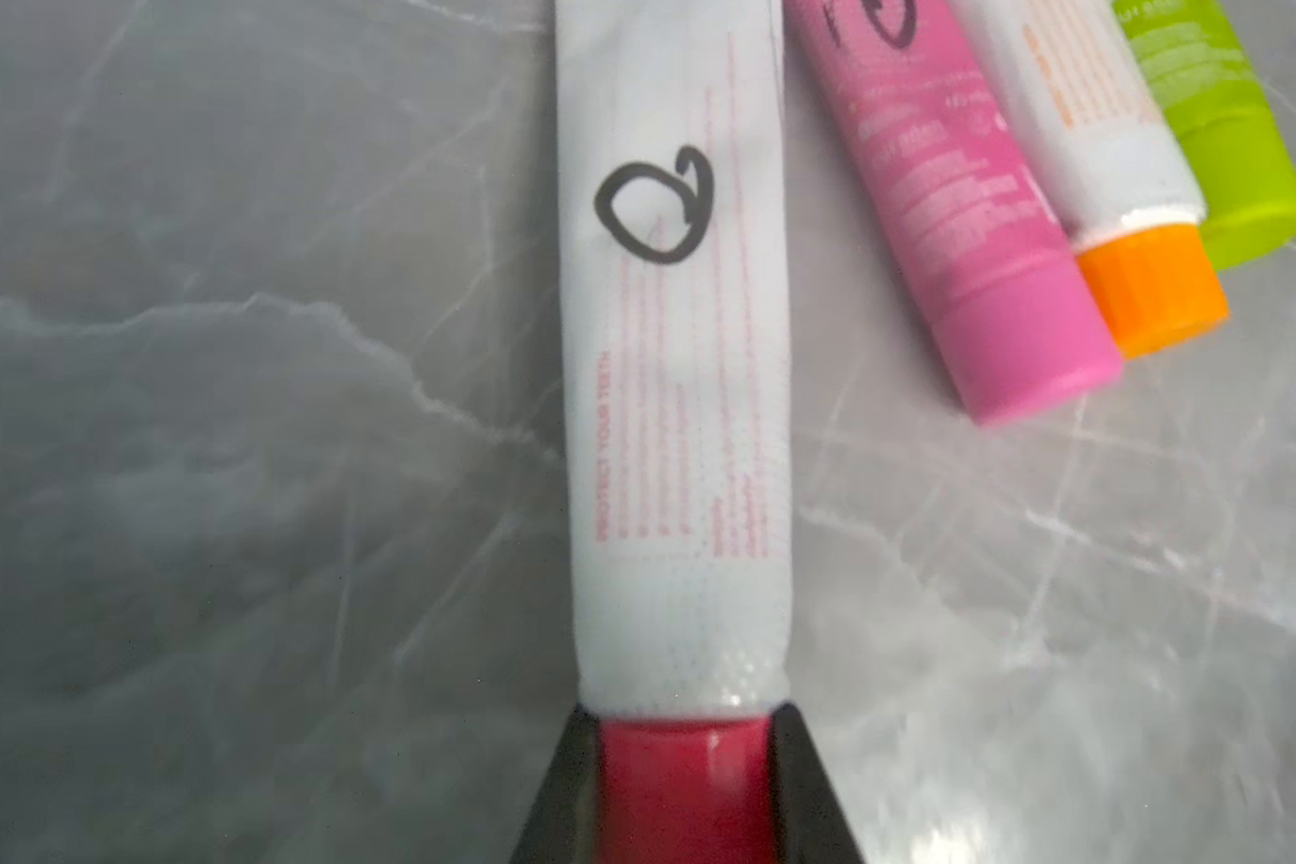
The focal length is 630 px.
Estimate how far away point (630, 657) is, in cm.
8.3
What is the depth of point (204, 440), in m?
0.110
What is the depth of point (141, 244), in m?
0.115
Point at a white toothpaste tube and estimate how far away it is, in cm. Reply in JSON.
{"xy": [667, 30], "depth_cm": 11.7}
